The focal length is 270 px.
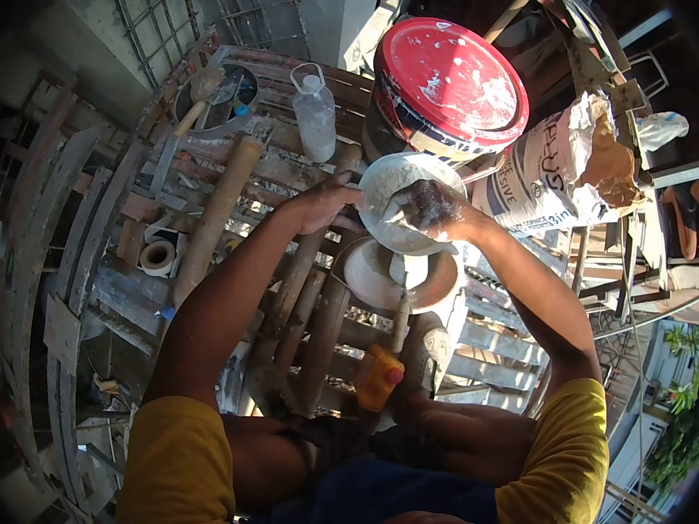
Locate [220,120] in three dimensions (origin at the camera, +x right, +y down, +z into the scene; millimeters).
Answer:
(-343, -378, 584)

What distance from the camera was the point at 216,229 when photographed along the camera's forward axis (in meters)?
0.595

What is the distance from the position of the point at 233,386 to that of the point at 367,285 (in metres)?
0.413

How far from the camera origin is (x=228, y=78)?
0.606 meters

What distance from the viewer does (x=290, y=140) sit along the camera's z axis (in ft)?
2.247

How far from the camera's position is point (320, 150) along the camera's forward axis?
617mm

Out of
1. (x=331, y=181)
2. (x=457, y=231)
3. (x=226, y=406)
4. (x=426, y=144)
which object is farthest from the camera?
(x=226, y=406)

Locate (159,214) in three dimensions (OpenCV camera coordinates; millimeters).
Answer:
(-522, -133, 598)

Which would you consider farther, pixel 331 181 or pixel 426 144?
pixel 426 144

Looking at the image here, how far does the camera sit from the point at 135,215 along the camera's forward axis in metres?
0.565

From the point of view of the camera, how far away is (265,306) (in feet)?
1.947

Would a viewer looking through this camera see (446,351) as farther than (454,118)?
Yes

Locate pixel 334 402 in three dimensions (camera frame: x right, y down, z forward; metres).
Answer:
(-0.040, 0.393, 0.680)

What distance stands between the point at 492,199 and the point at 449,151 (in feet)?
0.841

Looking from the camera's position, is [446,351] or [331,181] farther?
[446,351]

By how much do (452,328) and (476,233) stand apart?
40.2 cm

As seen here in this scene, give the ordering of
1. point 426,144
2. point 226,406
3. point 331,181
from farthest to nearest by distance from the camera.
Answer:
point 226,406 > point 426,144 > point 331,181

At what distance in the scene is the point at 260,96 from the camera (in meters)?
0.674

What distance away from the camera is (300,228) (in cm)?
35.2

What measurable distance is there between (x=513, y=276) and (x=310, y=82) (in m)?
0.441

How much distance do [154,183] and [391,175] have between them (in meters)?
0.658

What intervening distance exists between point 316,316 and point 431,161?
435mm

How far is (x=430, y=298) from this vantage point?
2.003ft
